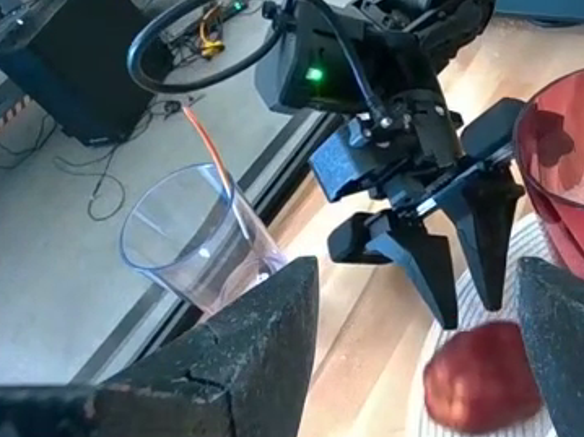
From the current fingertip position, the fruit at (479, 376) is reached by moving 5 cm right, 14 cm down and 14 cm forward.
